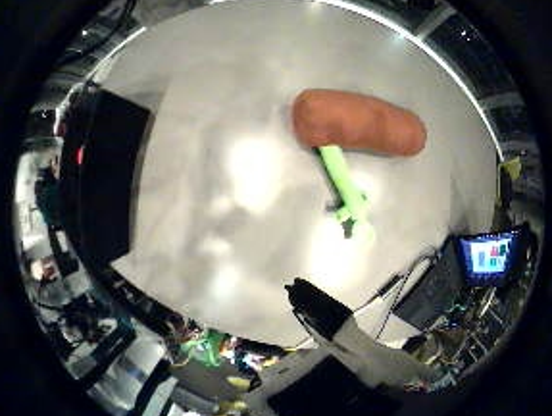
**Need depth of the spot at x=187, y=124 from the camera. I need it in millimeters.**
I'd estimate 218mm.

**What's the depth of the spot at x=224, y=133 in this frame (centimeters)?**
Approximately 21.9cm.

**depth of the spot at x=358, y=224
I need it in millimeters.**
It's about 200mm away.

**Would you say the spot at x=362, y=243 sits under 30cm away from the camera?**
Yes.

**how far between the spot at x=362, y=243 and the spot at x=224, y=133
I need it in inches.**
Roughly 11.4in in a straight line.

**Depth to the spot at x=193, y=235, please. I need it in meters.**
Depth: 0.247m.

